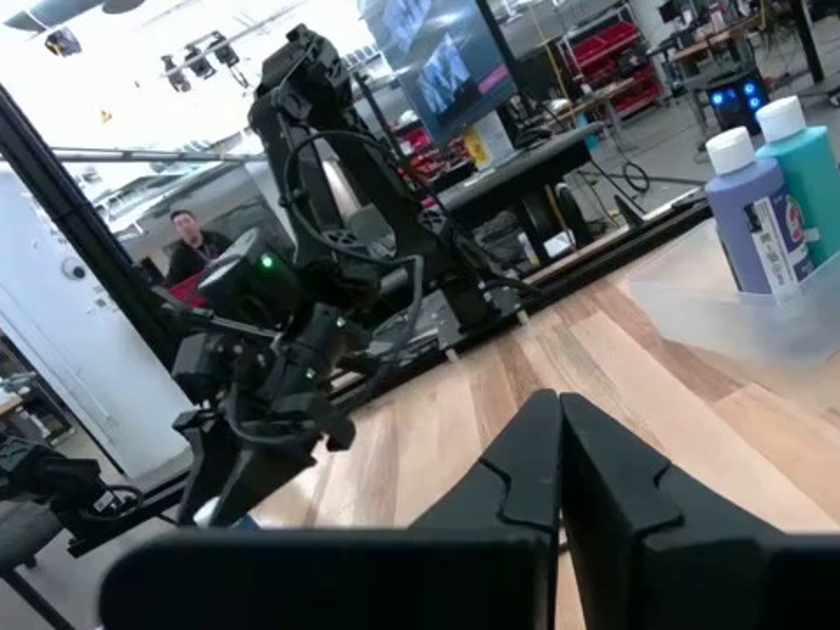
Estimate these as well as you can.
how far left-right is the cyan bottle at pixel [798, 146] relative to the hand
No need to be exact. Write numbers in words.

nineteen centimetres to the right

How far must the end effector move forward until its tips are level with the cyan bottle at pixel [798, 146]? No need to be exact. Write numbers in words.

thirty centimetres

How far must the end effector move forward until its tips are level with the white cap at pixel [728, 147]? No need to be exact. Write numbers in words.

twenty-nine centimetres

